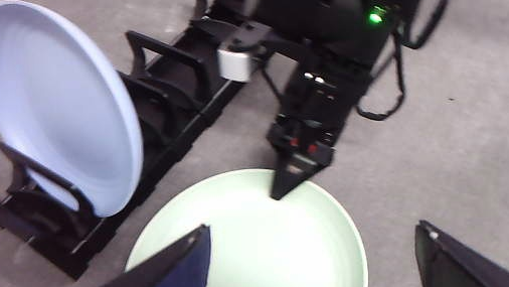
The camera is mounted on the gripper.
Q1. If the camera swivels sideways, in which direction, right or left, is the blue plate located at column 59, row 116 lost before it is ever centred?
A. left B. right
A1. B

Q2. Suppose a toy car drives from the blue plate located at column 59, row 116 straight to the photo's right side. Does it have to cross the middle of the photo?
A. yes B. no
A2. A

